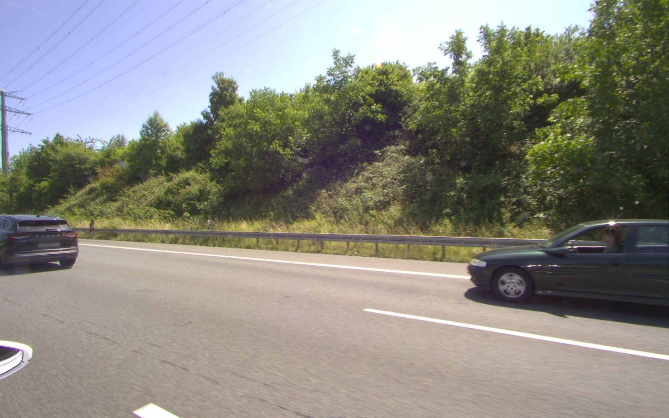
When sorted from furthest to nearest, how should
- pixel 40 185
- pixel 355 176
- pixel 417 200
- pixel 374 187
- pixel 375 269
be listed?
pixel 40 185, pixel 355 176, pixel 374 187, pixel 417 200, pixel 375 269

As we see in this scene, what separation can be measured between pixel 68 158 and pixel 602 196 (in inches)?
2348

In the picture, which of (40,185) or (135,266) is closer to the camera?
(135,266)

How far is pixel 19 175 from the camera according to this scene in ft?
186

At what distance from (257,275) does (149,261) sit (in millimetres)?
5369

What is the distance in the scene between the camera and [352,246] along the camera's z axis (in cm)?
1440

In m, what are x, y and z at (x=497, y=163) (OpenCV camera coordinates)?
(8.38, -2.59, 17.69)

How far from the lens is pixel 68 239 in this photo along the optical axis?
10129 millimetres

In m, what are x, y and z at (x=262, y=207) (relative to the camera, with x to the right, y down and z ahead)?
(-4.89, -0.54, 23.21)

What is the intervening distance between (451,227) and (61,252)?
13601 millimetres

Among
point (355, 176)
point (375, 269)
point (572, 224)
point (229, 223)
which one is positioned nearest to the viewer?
point (375, 269)

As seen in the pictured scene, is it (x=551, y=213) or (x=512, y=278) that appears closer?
(x=512, y=278)

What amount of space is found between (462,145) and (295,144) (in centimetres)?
1158

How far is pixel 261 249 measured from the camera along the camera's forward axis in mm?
16007

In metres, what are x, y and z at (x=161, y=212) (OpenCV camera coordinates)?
(-14.51, -0.25, 28.63)

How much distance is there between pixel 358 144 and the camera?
22555 mm

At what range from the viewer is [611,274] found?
17.0 ft

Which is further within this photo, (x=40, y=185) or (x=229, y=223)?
(x=40, y=185)

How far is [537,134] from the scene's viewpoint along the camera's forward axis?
16.5 metres

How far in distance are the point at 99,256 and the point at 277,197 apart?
39.3ft

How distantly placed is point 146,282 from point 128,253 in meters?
7.68

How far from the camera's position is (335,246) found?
49.4 ft

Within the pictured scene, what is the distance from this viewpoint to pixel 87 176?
49.1 metres
